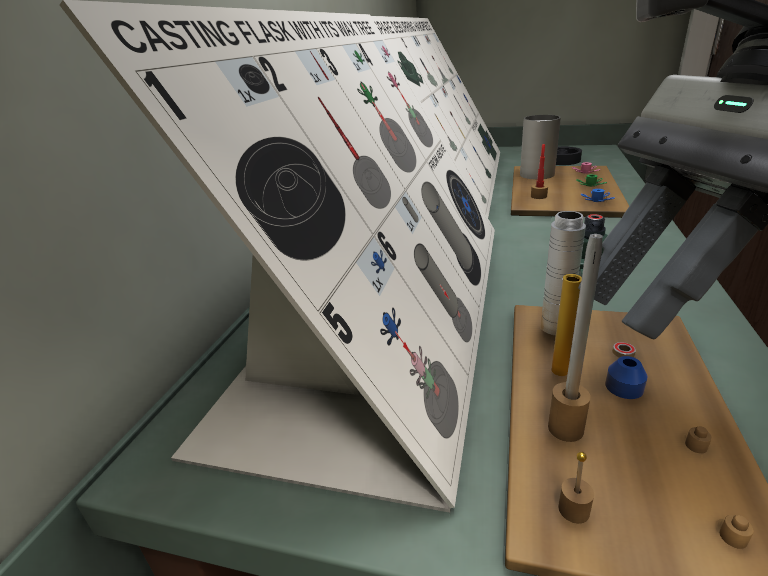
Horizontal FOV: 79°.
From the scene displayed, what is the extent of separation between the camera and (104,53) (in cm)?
18.4

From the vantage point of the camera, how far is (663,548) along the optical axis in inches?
9.07

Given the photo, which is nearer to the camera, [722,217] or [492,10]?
[722,217]

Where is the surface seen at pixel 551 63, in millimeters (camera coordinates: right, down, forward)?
(420, -563, 1158)

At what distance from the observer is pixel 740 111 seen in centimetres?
22.3

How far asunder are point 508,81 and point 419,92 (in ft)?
2.308

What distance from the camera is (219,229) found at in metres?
0.439

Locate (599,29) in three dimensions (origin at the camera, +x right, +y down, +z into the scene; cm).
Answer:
(51.3, -61.5, 110.0)

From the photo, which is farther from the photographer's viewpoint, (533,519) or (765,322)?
(765,322)

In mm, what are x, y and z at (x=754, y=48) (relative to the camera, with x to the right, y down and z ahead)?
(179, -116, 223)

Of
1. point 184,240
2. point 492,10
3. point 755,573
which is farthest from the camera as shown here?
point 492,10

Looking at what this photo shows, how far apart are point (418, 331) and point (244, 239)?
0.145 metres

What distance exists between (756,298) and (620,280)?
4.060 feet

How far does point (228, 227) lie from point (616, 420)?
0.370 m

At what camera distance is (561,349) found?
0.336 metres

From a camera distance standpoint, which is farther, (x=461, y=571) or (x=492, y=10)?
(x=492, y=10)

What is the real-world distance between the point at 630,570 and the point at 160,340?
34.8 centimetres

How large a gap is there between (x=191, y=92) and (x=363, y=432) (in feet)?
0.762

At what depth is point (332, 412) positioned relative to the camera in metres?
0.341

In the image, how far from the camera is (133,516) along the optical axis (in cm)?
28.2

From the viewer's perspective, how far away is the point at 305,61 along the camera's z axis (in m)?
0.336

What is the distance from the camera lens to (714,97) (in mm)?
239

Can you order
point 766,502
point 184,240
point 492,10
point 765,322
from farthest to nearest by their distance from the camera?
point 765,322, point 492,10, point 184,240, point 766,502
